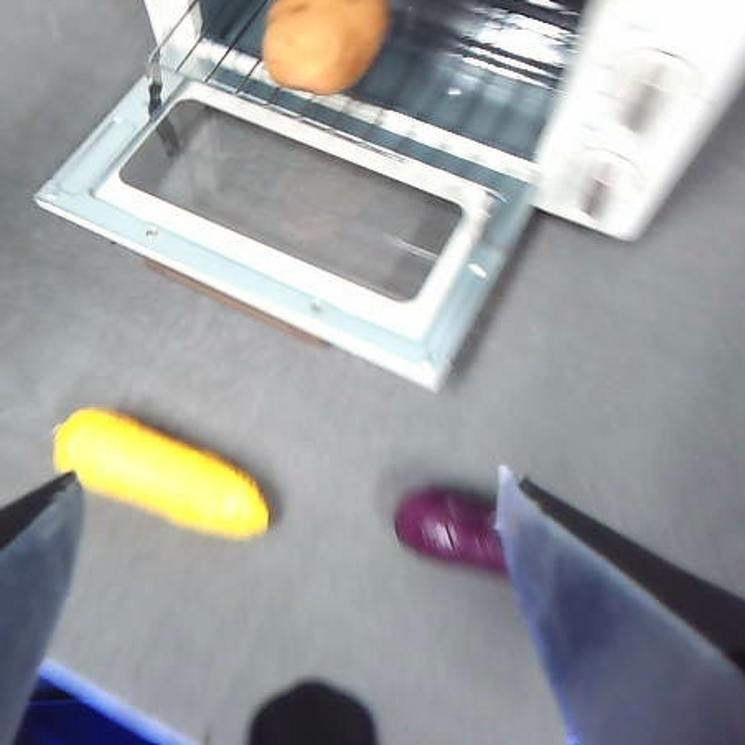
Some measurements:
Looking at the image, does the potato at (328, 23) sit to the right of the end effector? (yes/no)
Yes.

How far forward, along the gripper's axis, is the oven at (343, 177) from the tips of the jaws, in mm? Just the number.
434

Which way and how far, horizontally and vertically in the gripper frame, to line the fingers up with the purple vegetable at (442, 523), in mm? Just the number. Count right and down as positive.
75, 160

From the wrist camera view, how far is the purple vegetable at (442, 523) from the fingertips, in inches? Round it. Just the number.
11

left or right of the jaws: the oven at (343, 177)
right

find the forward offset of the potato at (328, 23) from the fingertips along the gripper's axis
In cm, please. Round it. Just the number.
34

